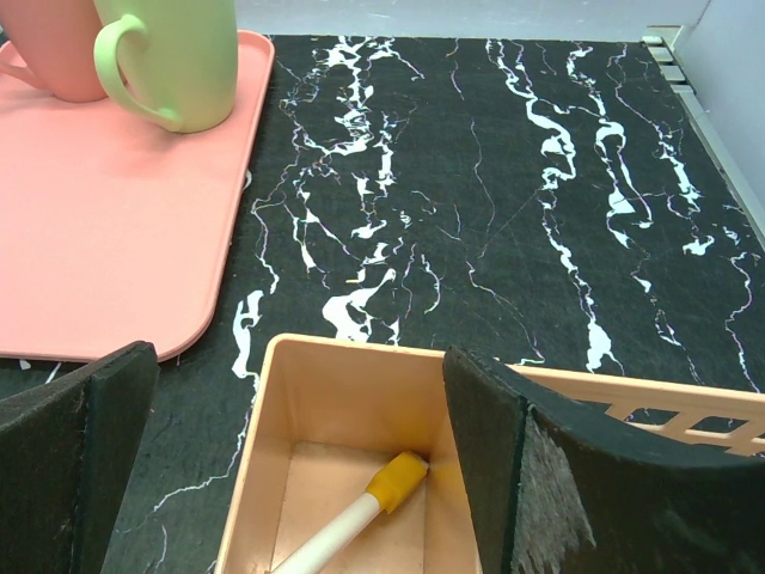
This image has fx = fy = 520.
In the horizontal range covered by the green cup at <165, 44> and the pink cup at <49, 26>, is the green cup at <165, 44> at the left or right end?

Right.

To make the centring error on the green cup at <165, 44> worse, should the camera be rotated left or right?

Right.

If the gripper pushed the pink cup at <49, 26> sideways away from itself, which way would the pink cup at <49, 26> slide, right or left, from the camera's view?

Left.

